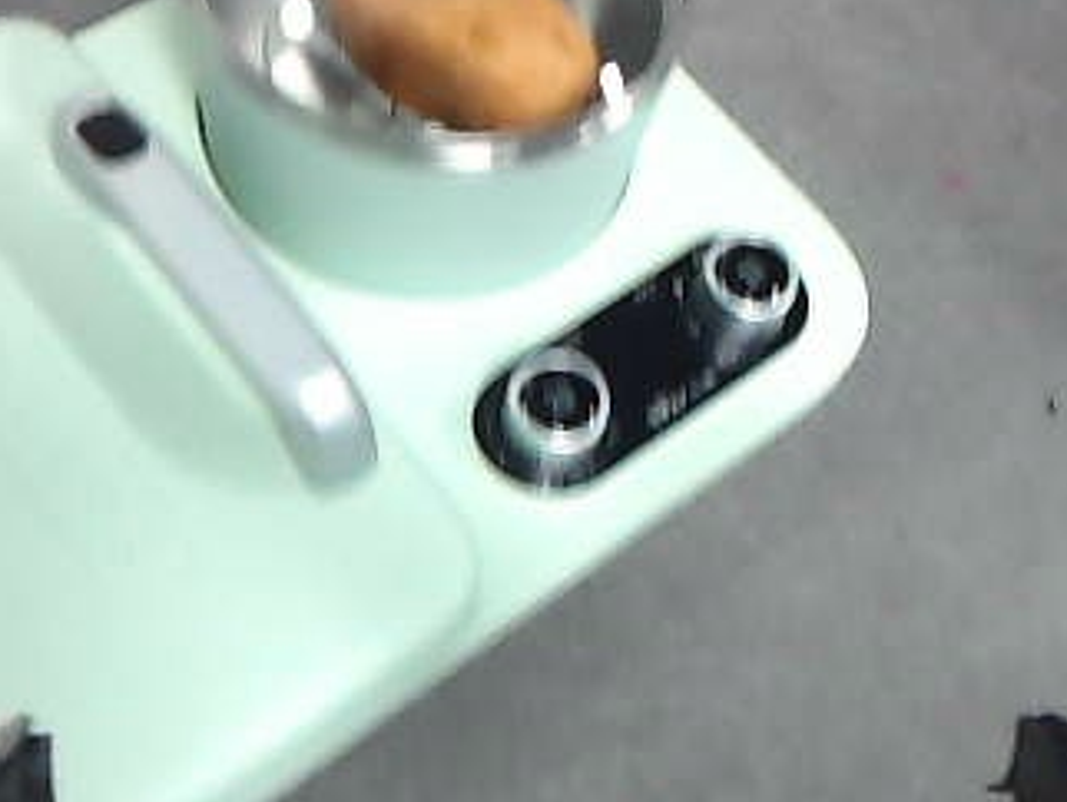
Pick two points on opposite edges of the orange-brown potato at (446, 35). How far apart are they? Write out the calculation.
True size ≈ 8.3 cm
Opposite edges: (334, 9), (595, 70)
Apparent size = √((595 − 334)² + (70 − 9)²) = 268 px
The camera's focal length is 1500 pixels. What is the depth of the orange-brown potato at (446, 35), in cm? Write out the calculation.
Distance = focal length × true size ÷ apparent size = 1500 × 8.3 ÷ 268 = 46.5 cm
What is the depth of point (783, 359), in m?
0.513
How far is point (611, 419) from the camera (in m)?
0.492
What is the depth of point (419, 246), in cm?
47.0
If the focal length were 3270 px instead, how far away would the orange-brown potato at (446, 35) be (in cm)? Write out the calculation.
Distance = focal length × true size ÷ apparent size = 3270 × 8.3 ÷ 268 = 101.3 cm
